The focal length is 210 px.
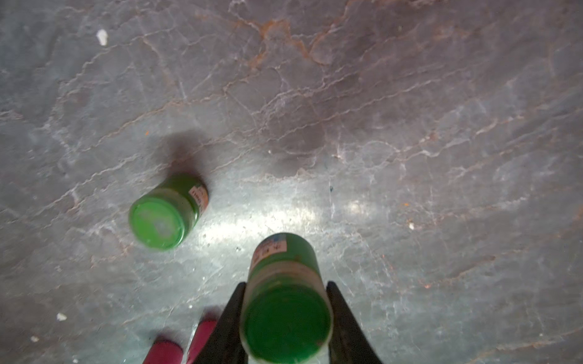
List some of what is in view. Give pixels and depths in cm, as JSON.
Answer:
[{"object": "small green jar", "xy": [284, 326], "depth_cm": 7.2}]

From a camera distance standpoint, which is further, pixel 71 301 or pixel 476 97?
pixel 71 301

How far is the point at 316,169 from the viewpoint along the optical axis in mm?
145

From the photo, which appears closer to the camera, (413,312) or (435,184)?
(435,184)

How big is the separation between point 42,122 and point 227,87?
12.3cm

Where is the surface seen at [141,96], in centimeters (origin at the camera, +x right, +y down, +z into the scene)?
(-9.3, -5.0, 12.7)

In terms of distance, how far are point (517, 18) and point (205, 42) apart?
0.175 metres

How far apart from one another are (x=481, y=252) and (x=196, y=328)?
262 mm

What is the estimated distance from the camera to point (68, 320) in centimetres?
19.8

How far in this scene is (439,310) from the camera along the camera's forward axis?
199 mm

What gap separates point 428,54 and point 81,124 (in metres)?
0.219

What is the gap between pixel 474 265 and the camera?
18.0 centimetres

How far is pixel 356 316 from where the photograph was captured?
0.658ft

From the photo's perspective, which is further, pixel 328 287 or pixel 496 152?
pixel 496 152

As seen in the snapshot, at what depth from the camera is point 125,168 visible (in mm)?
143

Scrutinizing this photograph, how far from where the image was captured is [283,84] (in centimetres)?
12.5

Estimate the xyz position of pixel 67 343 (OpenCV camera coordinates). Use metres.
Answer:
(-0.227, 0.153, 0.210)

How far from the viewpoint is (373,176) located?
0.148 meters
